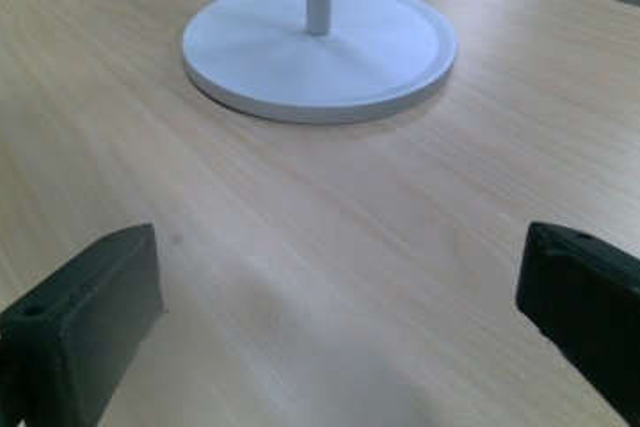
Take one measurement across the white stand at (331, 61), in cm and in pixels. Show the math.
Physical span ≈ 18.6 cm
Edge pixels: (185, 61), (452, 61)
Span in the image = 452 - 185 = 267 px
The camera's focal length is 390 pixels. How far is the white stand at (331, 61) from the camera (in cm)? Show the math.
Depth = focal length × physical span / span in the image = 390 × 18.6 / 267 = 27.2 cm
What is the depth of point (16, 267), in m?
0.174
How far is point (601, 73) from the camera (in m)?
0.276
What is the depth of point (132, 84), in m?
0.273
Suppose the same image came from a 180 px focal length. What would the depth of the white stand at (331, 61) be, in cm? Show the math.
Depth = focal length × physical span / span in the image = 180 × 18.6 / 267 = 12.5 cm
